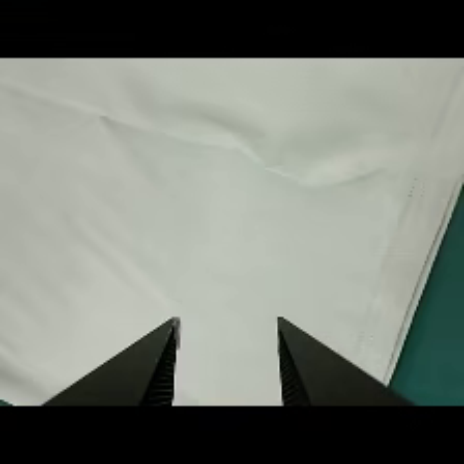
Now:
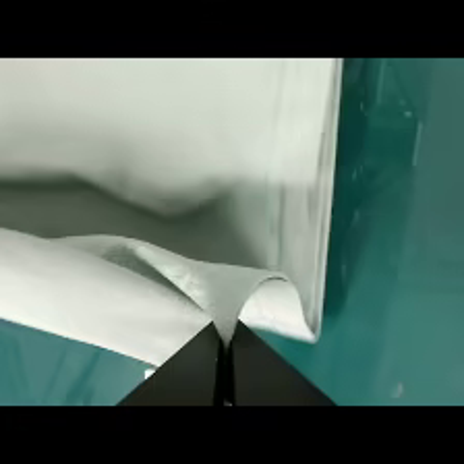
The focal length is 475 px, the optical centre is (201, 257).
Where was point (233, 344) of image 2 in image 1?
on the gripper
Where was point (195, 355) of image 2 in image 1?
on the gripper
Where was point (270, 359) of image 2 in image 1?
on the gripper
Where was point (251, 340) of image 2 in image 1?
on the gripper
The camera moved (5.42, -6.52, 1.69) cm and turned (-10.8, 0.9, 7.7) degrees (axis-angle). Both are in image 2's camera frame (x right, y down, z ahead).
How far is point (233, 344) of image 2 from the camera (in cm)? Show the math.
Match in image 1: it moves with the camera, so can't triangulate
Depth: about 14.2 cm
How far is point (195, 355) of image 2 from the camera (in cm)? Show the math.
Match in image 1: it moves with the camera, so can't triangulate
Depth: about 13.2 cm
